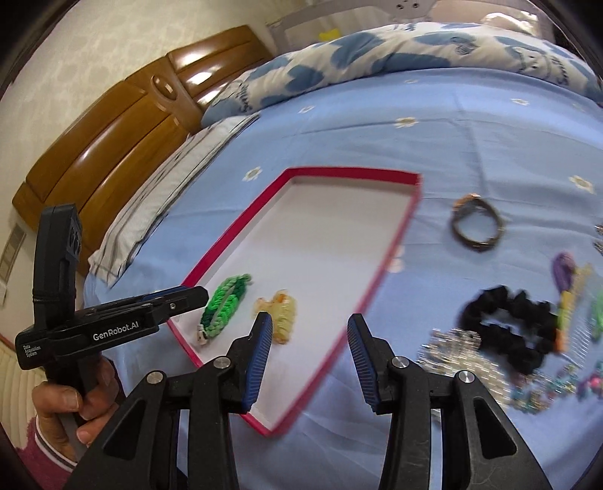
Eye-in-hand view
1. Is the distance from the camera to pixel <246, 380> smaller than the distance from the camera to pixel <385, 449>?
yes
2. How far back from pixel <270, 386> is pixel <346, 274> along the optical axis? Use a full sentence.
Subtracting the depth of pixel <270, 386> from that of pixel <346, 274> gives 0.045 meters.
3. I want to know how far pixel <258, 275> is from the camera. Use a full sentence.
The z-distance from the camera to pixel <258, 275> is 0.264 meters.
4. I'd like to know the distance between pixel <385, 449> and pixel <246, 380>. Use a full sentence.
Pixel <385, 449> and pixel <246, 380> are 0.121 meters apart.
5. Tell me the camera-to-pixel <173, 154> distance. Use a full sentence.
Seen from the camera, pixel <173, 154> lies at a depth of 0.818 meters.
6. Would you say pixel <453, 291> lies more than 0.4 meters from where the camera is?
no
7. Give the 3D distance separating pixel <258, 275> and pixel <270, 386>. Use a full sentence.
Pixel <270, 386> lies at a distance from pixel <258, 275> of about 0.129 meters.
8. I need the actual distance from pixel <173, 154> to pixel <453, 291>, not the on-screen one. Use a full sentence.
The estimated distance from pixel <453, 291> to pixel <173, 154> is 1.074 meters.
